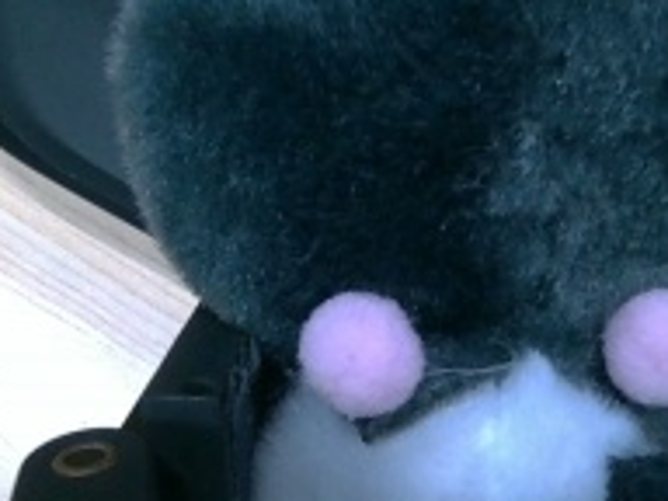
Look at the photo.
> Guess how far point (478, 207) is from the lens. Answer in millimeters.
70 millimeters
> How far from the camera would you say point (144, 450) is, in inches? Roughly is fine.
3 inches
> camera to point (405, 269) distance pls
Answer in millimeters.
73 millimeters
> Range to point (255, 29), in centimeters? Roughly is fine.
7 centimeters
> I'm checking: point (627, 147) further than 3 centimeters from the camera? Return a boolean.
true
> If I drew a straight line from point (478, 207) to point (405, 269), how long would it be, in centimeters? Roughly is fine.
1 centimeter
